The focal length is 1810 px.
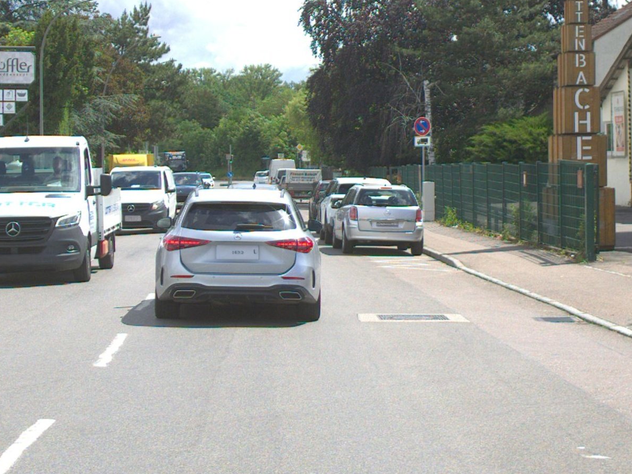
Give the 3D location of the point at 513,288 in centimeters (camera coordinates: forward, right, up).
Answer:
(2742, 298, -76)

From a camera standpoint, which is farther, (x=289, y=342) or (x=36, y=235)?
(x=36, y=235)

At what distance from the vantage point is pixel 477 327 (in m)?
19.5

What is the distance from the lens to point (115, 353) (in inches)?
640

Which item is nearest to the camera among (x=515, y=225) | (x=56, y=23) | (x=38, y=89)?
(x=515, y=225)

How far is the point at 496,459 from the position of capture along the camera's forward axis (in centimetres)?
1034

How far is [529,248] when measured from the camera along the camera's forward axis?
37.9 metres

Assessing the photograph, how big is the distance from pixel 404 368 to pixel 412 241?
2333cm

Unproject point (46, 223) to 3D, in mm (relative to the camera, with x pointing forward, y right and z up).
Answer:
(26922, -4015, 199)

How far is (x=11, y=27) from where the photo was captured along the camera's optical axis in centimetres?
7782

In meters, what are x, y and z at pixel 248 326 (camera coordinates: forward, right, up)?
(19.23, -0.71, -0.95)

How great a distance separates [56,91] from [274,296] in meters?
61.0

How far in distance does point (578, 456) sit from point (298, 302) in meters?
8.35

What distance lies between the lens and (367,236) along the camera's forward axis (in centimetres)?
3786

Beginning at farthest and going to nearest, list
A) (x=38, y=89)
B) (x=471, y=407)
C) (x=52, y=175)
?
(x=38, y=89), (x=52, y=175), (x=471, y=407)

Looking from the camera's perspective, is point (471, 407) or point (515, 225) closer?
point (471, 407)

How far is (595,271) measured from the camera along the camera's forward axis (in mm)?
30104

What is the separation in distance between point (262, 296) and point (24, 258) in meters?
9.04

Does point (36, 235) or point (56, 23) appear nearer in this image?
point (36, 235)

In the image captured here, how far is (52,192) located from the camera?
1083 inches

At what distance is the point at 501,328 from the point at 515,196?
23.6 meters

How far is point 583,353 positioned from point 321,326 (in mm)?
3555

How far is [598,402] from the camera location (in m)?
12.9
